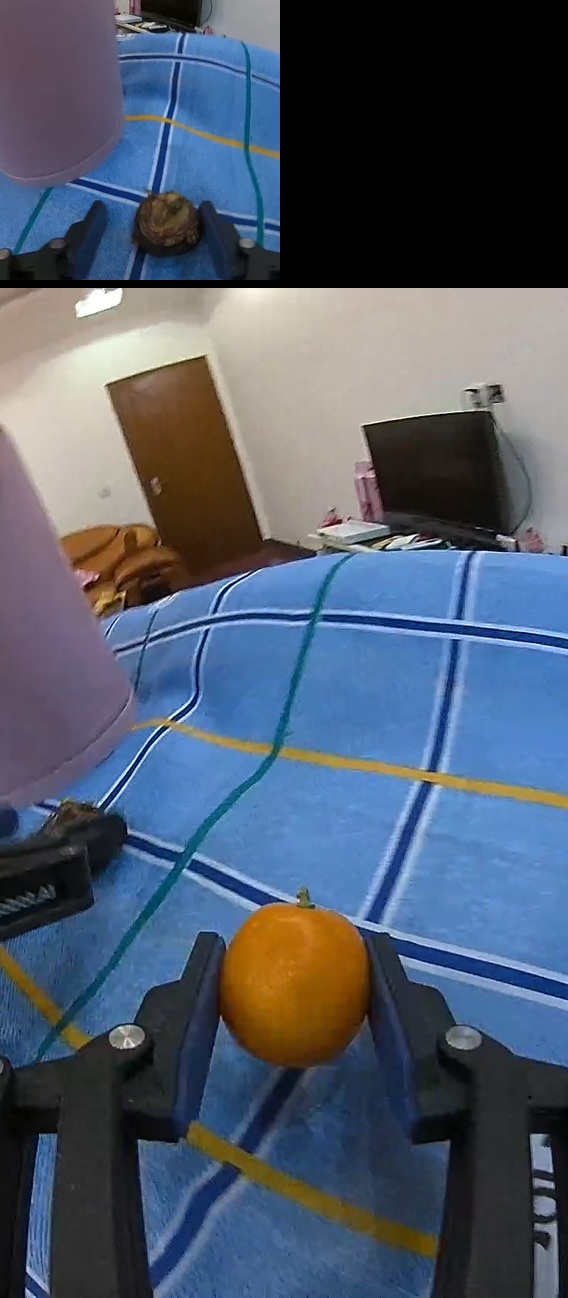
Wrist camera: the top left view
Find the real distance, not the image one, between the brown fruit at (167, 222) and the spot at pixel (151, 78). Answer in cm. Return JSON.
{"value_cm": 15.1}

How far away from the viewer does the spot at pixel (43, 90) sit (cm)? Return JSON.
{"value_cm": 9.4}

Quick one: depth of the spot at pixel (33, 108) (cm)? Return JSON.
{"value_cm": 9.6}

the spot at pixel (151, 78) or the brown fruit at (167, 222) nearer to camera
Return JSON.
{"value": "brown fruit at (167, 222)"}

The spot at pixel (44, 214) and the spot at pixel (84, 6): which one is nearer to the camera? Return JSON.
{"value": "spot at pixel (84, 6)"}

